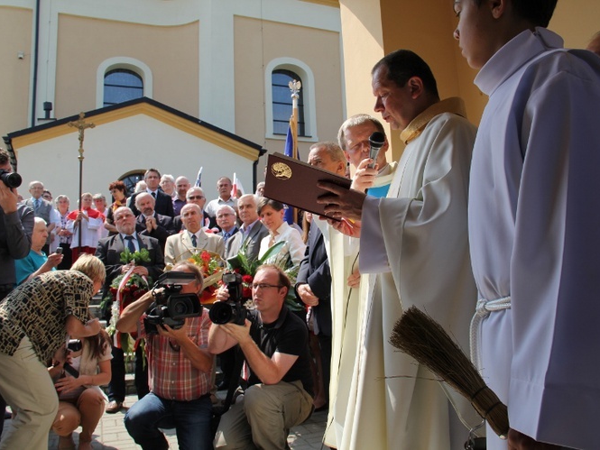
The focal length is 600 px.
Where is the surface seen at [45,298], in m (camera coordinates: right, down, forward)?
(-1.77, 0.51, 4.22)

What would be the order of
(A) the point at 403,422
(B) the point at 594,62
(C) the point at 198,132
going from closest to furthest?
(B) the point at 594,62 < (A) the point at 403,422 < (C) the point at 198,132

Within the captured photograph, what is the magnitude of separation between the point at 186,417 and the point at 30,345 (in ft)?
3.83

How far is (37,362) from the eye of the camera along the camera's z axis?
4136mm

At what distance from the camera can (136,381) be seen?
594 cm

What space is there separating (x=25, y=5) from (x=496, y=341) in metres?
22.5

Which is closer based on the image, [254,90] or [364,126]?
[364,126]

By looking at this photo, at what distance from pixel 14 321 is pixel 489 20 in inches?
142

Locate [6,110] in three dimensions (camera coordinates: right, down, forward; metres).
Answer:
(-9.50, -3.71, 19.68)

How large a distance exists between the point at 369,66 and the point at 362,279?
2.51 metres

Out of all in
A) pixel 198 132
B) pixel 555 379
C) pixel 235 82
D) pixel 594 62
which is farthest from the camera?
pixel 235 82

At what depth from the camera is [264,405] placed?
161 inches

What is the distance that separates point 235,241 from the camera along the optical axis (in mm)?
6633

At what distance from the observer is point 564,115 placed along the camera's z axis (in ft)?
4.48

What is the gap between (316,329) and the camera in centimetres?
528

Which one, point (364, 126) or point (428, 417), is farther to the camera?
point (364, 126)

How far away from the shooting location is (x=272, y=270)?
4495 millimetres

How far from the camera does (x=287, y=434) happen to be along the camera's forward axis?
4222 mm

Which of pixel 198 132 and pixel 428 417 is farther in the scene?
pixel 198 132

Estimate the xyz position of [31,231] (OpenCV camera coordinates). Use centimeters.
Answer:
(-272, 6, 613)

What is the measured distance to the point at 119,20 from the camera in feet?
69.9

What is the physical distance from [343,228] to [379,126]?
4.01ft

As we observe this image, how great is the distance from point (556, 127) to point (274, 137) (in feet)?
68.0
